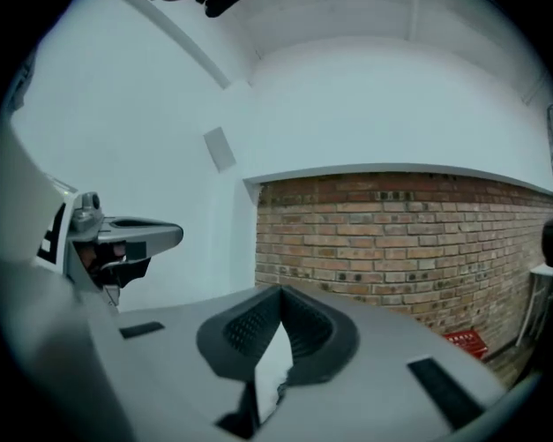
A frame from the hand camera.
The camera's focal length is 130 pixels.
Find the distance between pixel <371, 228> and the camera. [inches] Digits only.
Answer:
22.9
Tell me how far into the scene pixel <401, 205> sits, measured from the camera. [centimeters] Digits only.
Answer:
52.4
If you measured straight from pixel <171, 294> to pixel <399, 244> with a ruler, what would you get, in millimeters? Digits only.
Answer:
1101
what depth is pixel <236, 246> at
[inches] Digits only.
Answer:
27.6
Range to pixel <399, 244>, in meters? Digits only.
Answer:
0.512
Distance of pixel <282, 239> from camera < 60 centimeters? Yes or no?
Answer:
no
